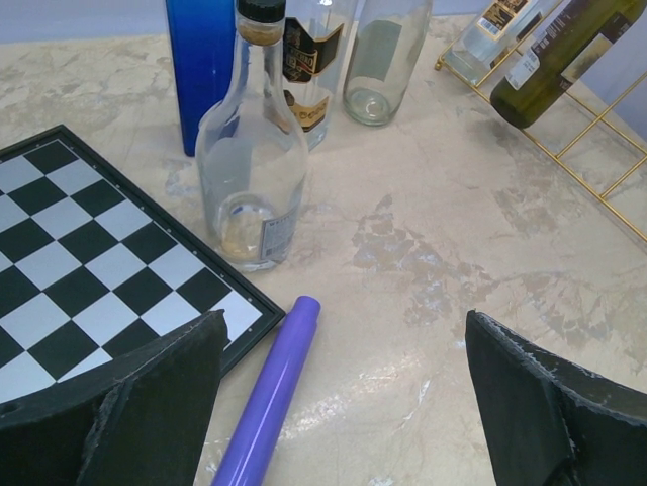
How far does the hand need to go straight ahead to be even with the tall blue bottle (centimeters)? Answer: 31.7
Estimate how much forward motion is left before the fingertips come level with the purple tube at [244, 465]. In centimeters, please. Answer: 0.9
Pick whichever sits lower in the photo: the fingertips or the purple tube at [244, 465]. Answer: the purple tube at [244, 465]
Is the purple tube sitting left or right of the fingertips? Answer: left
